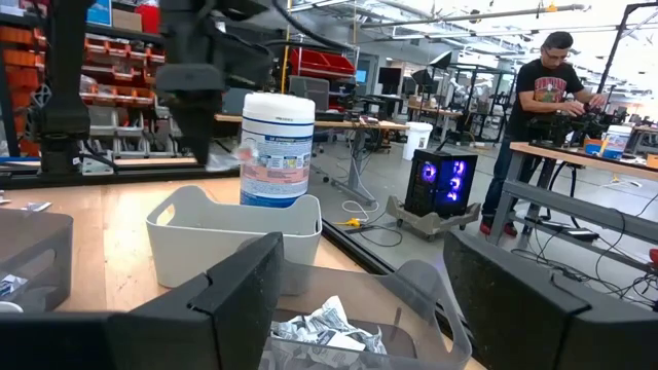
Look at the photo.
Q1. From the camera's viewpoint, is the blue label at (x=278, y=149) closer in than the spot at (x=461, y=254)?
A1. Nope

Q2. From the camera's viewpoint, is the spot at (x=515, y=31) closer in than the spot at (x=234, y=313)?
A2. Nope

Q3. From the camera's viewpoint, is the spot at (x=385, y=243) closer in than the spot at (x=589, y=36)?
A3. Yep

